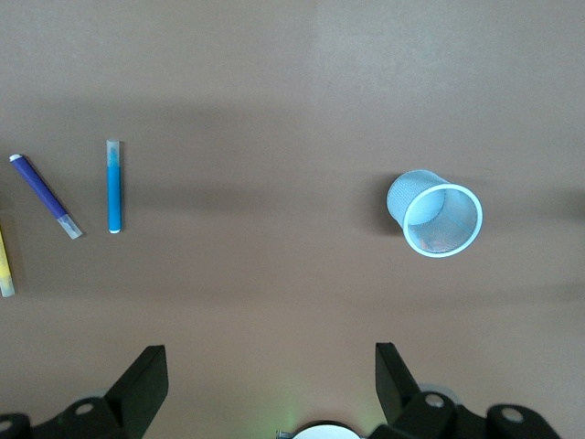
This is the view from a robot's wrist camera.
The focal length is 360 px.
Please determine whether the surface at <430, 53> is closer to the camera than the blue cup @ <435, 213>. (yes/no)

yes

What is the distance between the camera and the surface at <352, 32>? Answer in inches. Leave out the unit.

16.4

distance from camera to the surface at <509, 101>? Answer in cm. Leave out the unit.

44.4

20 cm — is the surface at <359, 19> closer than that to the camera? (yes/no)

no

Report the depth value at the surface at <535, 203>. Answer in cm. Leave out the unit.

49.4

